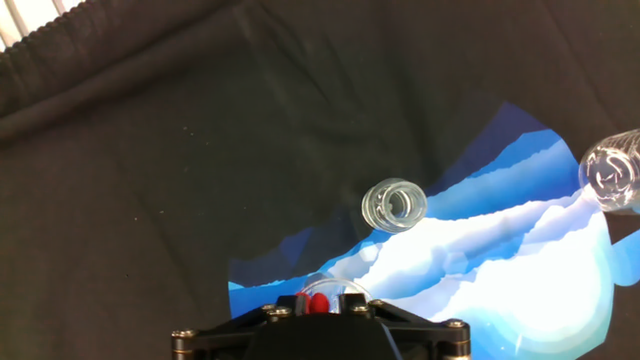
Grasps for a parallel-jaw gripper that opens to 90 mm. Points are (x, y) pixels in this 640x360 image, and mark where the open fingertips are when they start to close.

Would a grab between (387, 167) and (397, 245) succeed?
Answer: Yes

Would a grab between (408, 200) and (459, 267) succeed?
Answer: No

